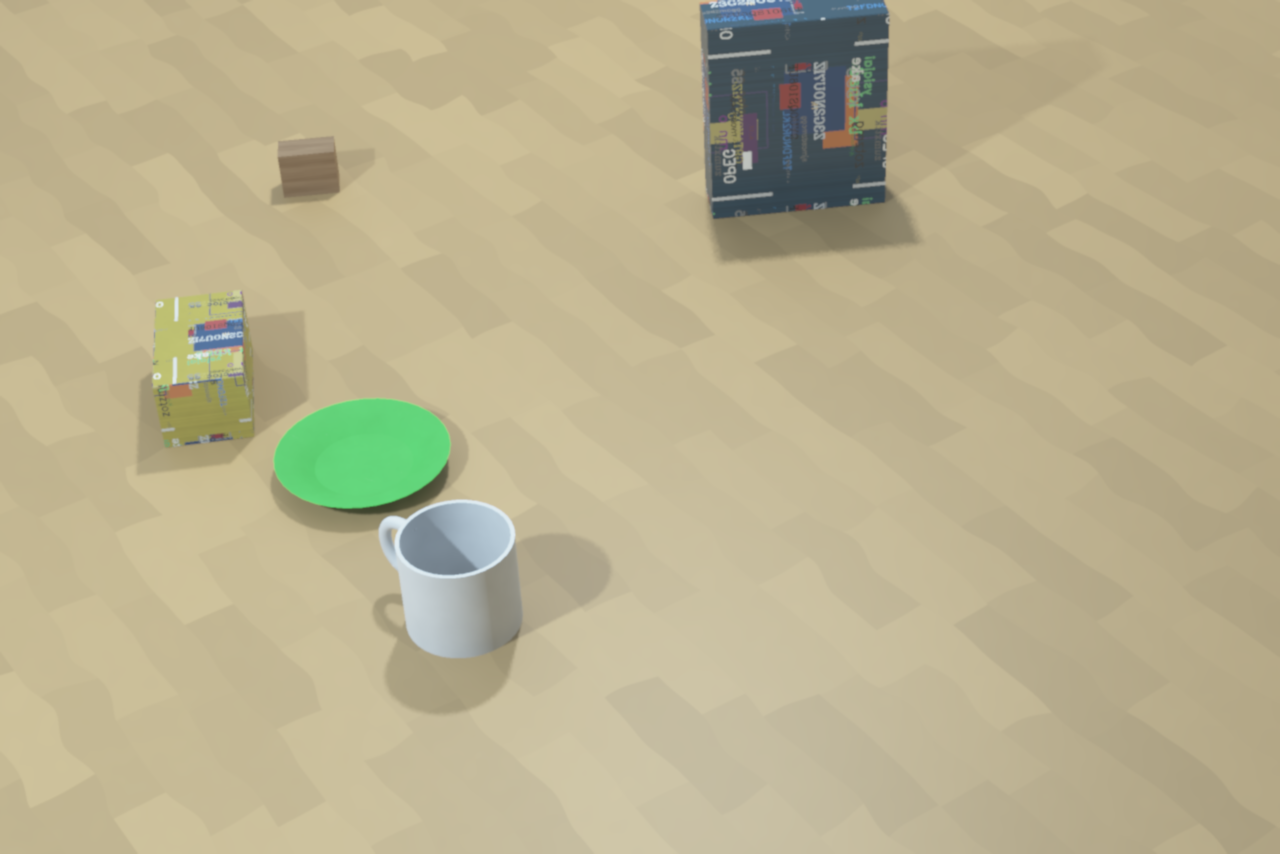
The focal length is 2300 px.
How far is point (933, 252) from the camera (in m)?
2.17
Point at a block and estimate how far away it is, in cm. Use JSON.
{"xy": [308, 166], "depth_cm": 227.8}
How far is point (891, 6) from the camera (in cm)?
255.9
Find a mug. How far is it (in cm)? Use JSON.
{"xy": [462, 600], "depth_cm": 172.0}
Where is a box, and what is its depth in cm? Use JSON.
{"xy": [794, 104], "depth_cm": 216.1}
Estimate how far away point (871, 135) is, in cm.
219.0
